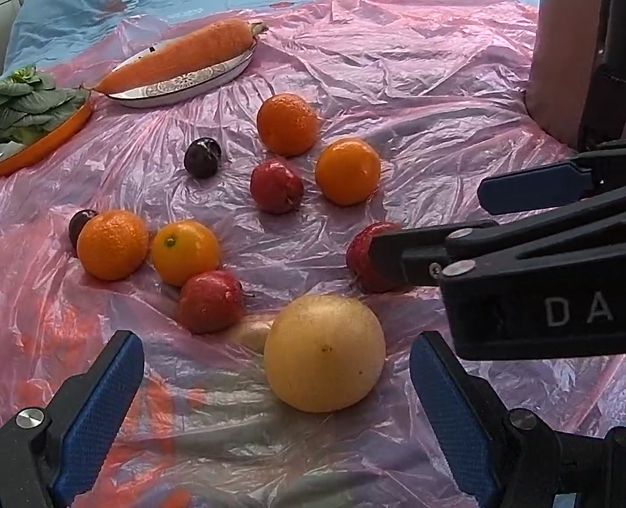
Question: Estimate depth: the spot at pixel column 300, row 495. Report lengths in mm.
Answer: 133 millimetres or so.

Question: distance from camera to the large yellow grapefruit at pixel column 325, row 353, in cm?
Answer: The large yellow grapefruit at pixel column 325, row 353 sits about 14.8 centimetres away.

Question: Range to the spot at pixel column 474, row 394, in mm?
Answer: It's roughly 81 millimetres from the lens.

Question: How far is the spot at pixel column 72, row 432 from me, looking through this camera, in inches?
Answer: About 2.6 inches.

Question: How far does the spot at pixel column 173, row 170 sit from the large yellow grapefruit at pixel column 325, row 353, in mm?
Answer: Around 200 millimetres.

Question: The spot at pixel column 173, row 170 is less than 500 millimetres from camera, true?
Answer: yes

